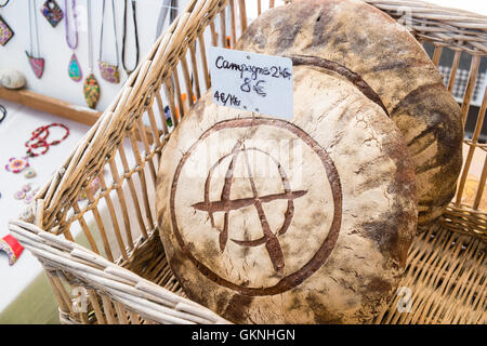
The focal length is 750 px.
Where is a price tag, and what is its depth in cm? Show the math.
Location: (251, 81)
Edges: (209, 63), (291, 97)
Size in the image = √((291 − 209)² + (97 − 63)²) = 89 px
Actual size ≈ 10.7 cm
Distance = focal length × actual size / size in the image = 750 × 10.7 / 89 = 90.2 cm
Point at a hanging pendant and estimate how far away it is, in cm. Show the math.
Location: (91, 91)
Edges: (90, 74), (92, 107)
Size in the image = √((92 − 90)² + (107 − 74)²) = 33 px
Actual size ≈ 7.1 cm
Distance = focal length × actual size / size in the image = 750 × 7.1 / 33 = 161.4 cm
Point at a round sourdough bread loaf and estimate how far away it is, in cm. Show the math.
Location: (290, 205)
Edges: (160, 236), (413, 175)
Size in the image = √((413 − 160)² + (236 − 175)²) = 260 px
Actual size ≈ 31.5 cm
Distance = focal length × actual size / size in the image = 750 × 31.5 / 260 = 90.9 cm
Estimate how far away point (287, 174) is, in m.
0.907
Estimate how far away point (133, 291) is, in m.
0.816
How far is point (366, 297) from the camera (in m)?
0.876
